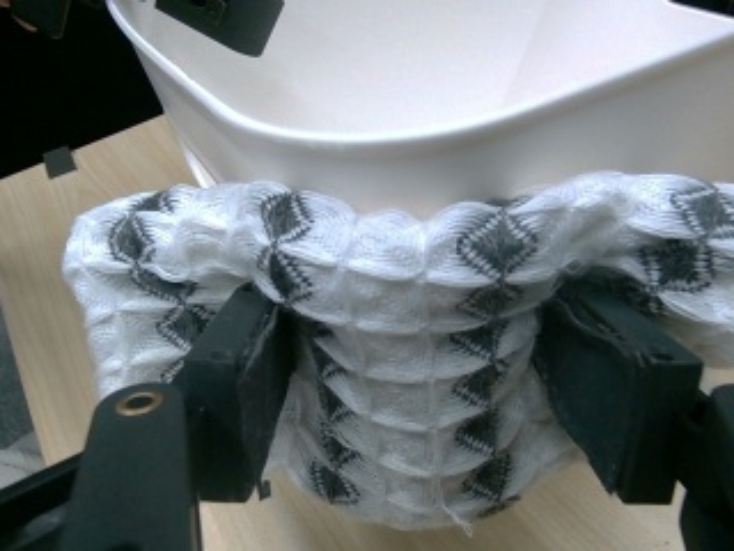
camera-to-bench at x=24, y=216 minus camera-to-bin at x=459, y=104? No need to be exact. 5 cm
camera to the cloth at x=414, y=299 distance pls
No need to be exact. 8 cm
The spot at x=563, y=497 nearer to the lens than the spot at x=393, y=441? Nope
Please verify whether the lens is less than 12 cm from the spot at x=214, y=444. Yep
What distance is the spot at x=634, y=262 from the camera at? No need to be exact. 8 cm
Looking at this photo, what's the depth of the spot at x=152, y=347? No need to be exact. 10 cm
Estimate the distance between the camera and the spot at x=654, y=285. No need to be exact. 8 cm
What's the camera's distance to the spot at x=425, y=182? No need to be exact. 8 cm
